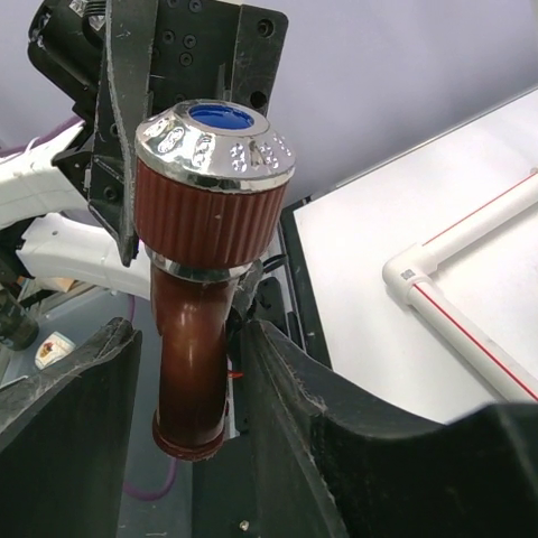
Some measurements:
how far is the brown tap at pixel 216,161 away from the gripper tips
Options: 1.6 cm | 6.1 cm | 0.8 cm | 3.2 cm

6.1 cm

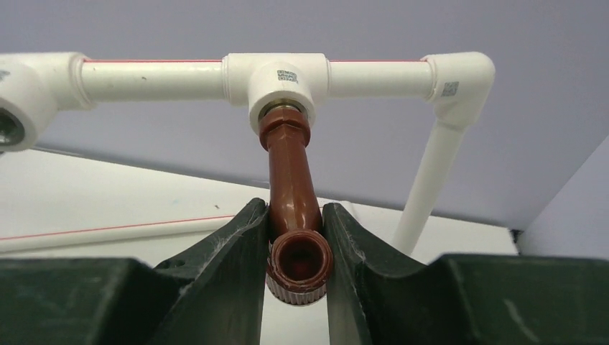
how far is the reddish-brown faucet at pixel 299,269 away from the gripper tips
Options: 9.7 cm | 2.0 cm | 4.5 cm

4.5 cm

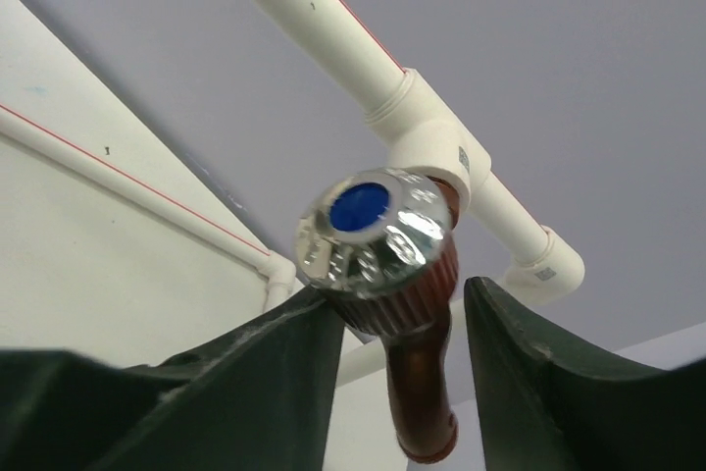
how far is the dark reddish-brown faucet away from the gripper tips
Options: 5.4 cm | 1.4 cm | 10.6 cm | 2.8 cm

5.4 cm

